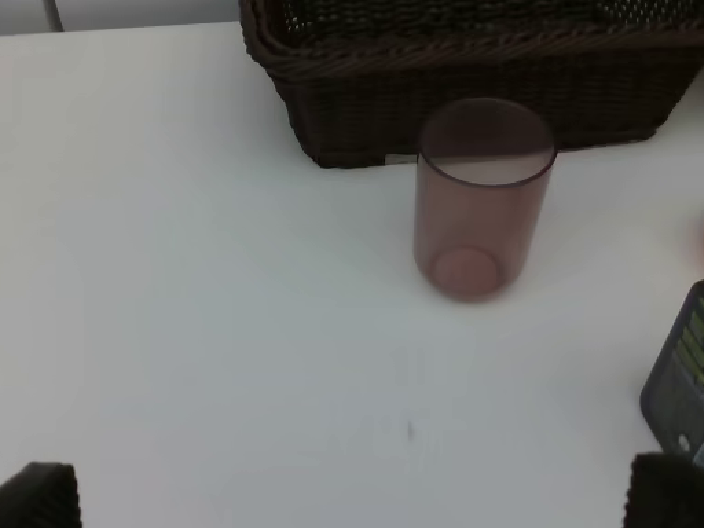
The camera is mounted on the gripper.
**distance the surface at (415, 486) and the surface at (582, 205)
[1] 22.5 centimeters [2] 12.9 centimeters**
1

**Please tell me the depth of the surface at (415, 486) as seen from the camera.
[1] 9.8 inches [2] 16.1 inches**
2

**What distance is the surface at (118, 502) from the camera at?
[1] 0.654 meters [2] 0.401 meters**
2

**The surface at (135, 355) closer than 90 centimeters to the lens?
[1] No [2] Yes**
2

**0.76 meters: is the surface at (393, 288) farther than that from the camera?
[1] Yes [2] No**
2

